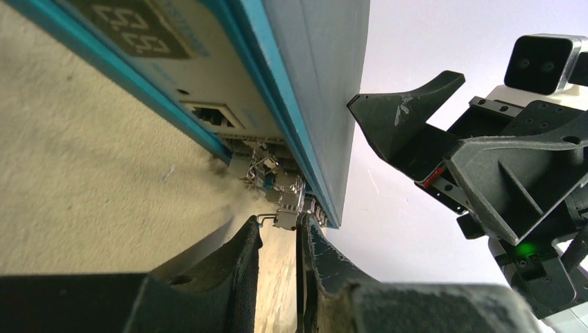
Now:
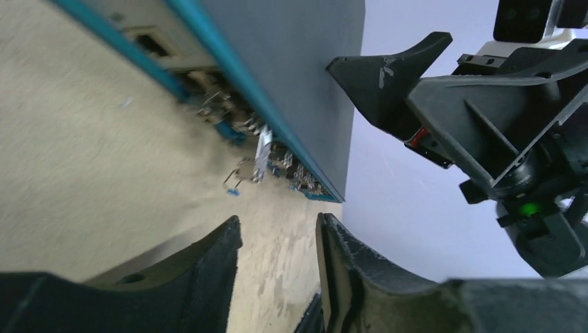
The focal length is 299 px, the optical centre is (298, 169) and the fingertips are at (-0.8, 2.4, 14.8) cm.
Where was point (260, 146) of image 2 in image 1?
[298, 206]
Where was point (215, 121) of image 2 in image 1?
[258, 182]
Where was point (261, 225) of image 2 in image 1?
[268, 264]
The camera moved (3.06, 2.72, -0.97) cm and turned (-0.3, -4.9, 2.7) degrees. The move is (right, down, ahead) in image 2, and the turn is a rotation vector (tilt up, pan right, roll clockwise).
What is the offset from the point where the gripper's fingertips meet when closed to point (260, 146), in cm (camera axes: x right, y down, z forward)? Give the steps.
Same point in image 1: (298, 206)
Lens distortion: small
With the camera's turn undone = (298, 206) rotated by (0.3, 4.9, -2.7) degrees = (325, 204)
Shift in x = 325 − 260 = 65 px
Pixels from centre = 325 − 298 = 27 px
Depth = (focal length × move right − pixels from centre × move ahead) ÷ shift = (299 × 3.06 − 27 × (-0.97)) ÷ 65 = (914.94 − (-26.19)) ÷ 65 = 941.13 ÷ 65 = 14.5 cm
Right of the camera = (x − centre x) × depth ÷ focal length = (260 − 298) × 14.5 ÷ 299 = -1.8 cm
Down from the camera = (y − centre y) × depth ÷ focal length = (146 − 169) × 14.5 ÷ 299 = -1.1 cm
Offset = (right, down, depth) − fingertips = (-1.8, -1.1, 14.5) − (-0.8, 2.4, 14.8) = (-1.0, -3.5, -0.3) cm
Between the fingers? no
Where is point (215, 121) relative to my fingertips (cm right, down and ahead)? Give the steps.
Same point in image 1: (258, 182)
Lens distortion: small
With the camera's turn undone = (258, 182) rotated by (0.3, 4.9, -2.7) degrees = (284, 182)
Shift in x = 284 − 215 = 69 px
Pixels from centre = 284 − 298 = -14 px
Depth = (focal length × move right − pixels from centre × move ahead) ÷ shift = (299 × 3.06 − (-14) × (-0.97)) ÷ 69 = (914.94 − 13.58) ÷ 69 = 901.36 ÷ 69 = 13.1 cm
Right of the camera = (x − centre x) × depth ÷ focal length = (215 − 298) × 13.1 ÷ 299 = -3.6 cm
Down from the camera = (y − centre y) × depth ÷ focal length = (121 − 169) × 13.1 ÷ 299 = -2.1 cm
Offset = (right, down, depth) − fingertips = (-3.6, -2.1, 13.1) − (-0.8, 2.4, 14.8) = (-2.8, -4.5, -1.7) cm
Between the fingers? no
